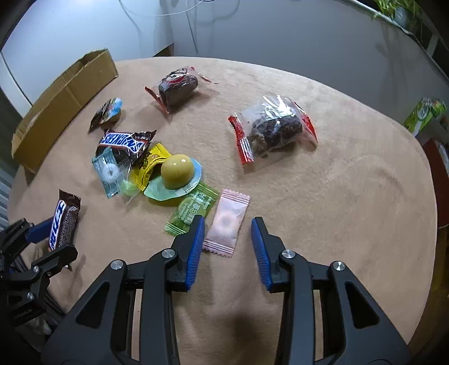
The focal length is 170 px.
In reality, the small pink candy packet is 2.0 centimetres wide.
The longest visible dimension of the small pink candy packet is 5.0 centimetres.
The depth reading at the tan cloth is 12.8 centimetres.
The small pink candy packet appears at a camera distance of 12.1 centimetres.
